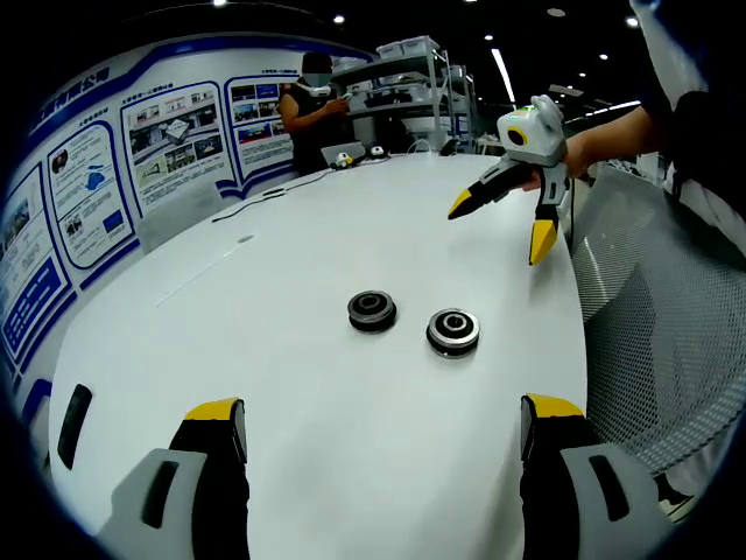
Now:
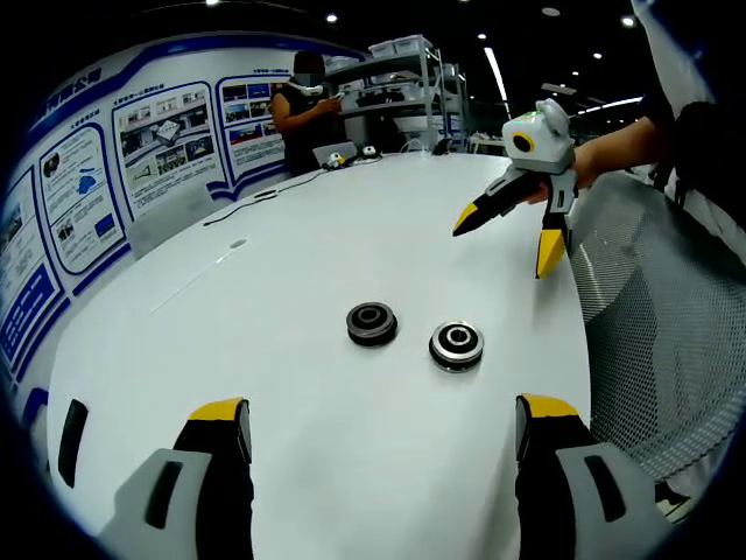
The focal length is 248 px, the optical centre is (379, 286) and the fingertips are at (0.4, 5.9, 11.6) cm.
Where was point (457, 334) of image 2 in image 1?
[454, 321]
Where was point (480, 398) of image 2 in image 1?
[479, 385]
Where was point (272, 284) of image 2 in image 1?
[277, 276]
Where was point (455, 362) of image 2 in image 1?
[452, 347]
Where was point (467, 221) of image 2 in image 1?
[462, 206]
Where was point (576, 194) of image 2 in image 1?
[567, 186]
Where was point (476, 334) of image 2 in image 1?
[471, 320]
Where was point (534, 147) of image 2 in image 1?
[527, 141]
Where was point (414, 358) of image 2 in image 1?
[412, 344]
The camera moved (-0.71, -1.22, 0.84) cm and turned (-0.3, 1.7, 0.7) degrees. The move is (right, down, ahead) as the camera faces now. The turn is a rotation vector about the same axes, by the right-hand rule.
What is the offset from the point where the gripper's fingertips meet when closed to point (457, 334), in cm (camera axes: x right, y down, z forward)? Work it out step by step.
In image 1: (454, 321)
Lens distortion: too large to triangulate
Estimated depth: about 18.5 cm
Right of the camera: about 6.1 cm
Down from the camera: about 3.8 cm
From the fingertips = (right, down, depth) - fingertips = (6.1, 3.8, 18.5) - (0.4, 5.9, 11.6) = (5.7, -2.1, 6.9) cm
Would the fingertips close on that exact spot? no
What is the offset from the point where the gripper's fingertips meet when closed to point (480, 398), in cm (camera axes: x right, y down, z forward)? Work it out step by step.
In image 1: (479, 385)
Lens distortion: too large to triangulate
Estimated depth: about 15.5 cm
Right of the camera: about 7.3 cm
Down from the camera: about 8.1 cm
From the fingertips = (right, down, depth) - fingertips = (7.3, 8.1, 15.5) - (0.4, 5.9, 11.6) = (6.9, 2.2, 3.9) cm
Would the fingertips close on that exact spot? no
